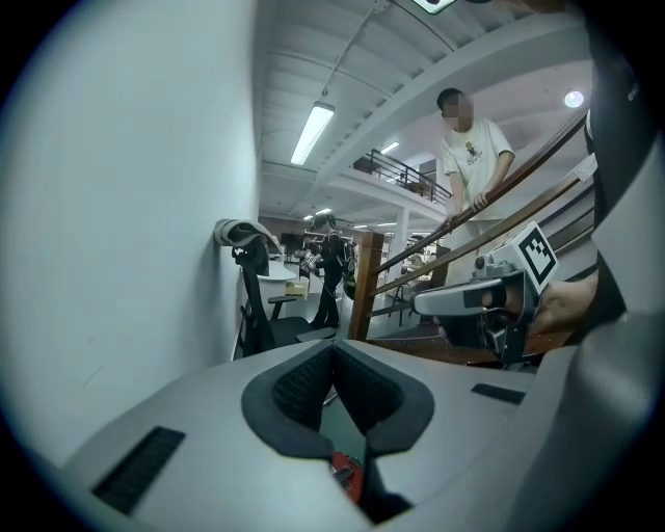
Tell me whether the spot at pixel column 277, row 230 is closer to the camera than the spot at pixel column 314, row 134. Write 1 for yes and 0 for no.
0
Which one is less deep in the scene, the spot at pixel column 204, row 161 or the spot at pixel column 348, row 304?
spot at pixel column 204, row 161
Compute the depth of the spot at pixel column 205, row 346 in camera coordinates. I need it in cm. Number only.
60
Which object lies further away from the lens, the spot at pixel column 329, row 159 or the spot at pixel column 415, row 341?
spot at pixel column 329, row 159
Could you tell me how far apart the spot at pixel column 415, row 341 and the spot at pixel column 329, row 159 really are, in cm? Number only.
301
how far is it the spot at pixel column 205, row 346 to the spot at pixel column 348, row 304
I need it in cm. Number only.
280
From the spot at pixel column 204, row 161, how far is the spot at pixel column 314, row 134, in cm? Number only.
146
